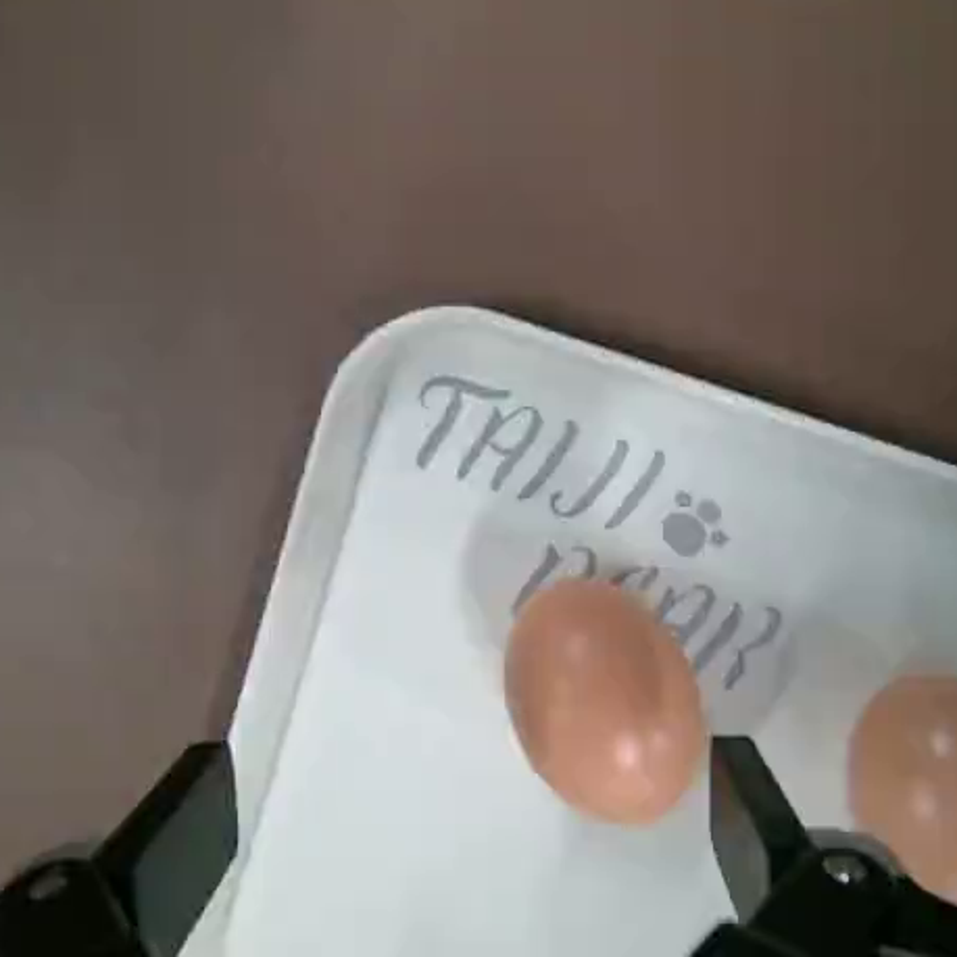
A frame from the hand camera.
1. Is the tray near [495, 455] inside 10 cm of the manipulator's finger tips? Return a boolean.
true
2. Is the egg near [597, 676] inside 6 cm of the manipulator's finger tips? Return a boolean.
true
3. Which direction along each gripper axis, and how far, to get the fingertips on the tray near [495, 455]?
right by 0.1 cm, up by 5.0 cm, forward by 5.6 cm
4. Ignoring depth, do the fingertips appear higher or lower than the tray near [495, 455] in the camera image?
lower
